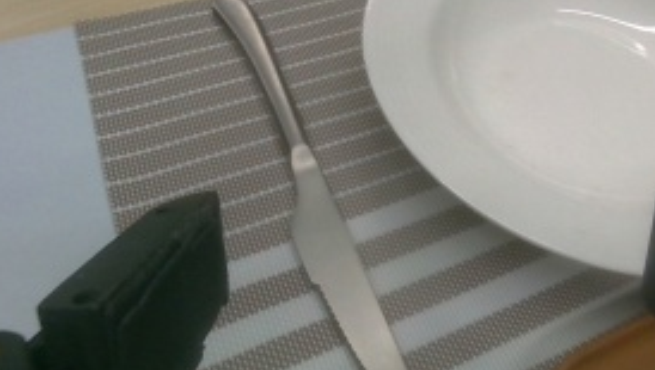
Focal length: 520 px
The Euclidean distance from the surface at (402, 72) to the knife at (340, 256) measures 77 mm.
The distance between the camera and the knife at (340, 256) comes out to 197 mm.
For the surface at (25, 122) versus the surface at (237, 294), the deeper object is the surface at (25, 122).
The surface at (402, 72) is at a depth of 206 mm.
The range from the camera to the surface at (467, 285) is 191 mm.
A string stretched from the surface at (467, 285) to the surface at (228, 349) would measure 89 mm.
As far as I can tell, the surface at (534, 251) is 197 mm from the camera.
